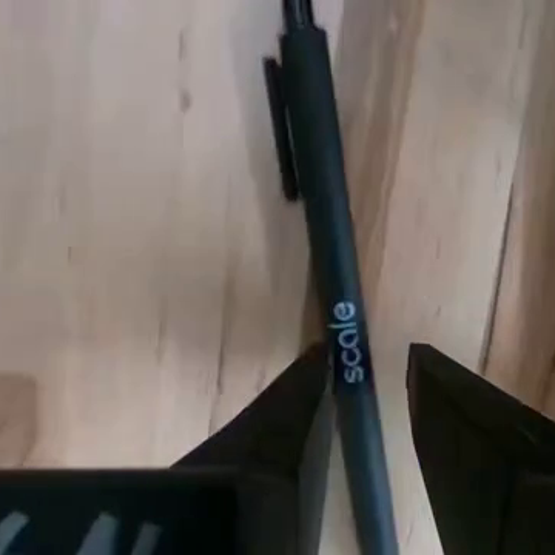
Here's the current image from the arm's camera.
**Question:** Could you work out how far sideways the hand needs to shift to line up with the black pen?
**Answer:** Left 0.016 metres

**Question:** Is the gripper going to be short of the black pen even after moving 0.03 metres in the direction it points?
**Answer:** No

